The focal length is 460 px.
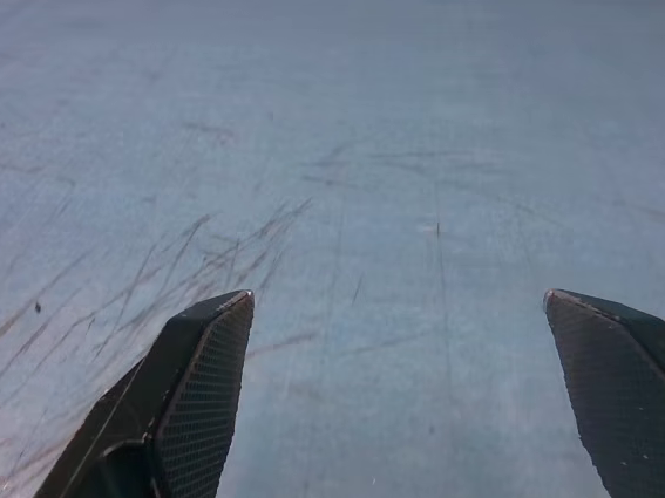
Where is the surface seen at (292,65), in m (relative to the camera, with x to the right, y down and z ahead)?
(-0.023, -0.106, 0.267)

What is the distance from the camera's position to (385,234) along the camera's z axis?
0.18 meters

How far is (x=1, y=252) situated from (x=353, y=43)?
22.0cm

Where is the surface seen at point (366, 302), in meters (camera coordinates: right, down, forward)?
(0.012, 0.019, 0.162)

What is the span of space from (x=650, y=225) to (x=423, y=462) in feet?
0.46

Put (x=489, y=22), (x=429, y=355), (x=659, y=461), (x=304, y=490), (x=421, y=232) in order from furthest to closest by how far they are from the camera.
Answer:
(x=489, y=22), (x=421, y=232), (x=429, y=355), (x=304, y=490), (x=659, y=461)

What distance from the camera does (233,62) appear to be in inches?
10.57

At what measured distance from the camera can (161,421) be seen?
6.1 centimetres

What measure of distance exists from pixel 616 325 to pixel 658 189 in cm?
16.3

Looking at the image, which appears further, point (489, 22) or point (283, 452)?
point (489, 22)

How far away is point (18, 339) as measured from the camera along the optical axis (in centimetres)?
15.0

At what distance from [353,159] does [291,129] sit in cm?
3.7

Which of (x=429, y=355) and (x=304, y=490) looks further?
(x=429, y=355)

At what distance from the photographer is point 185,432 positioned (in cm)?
6.8

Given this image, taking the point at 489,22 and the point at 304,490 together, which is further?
the point at 489,22

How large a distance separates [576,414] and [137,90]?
0.809ft

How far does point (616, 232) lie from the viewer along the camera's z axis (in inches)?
7.23

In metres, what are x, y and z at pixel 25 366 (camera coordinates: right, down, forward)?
(-0.095, 0.036, 0.144)

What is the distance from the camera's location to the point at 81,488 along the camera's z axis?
0.06m

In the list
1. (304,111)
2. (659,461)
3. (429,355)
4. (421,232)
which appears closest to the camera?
(659,461)

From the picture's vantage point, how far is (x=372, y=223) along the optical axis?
0.19m

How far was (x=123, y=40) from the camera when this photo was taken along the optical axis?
0.943 ft

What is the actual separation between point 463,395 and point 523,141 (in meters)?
0.14
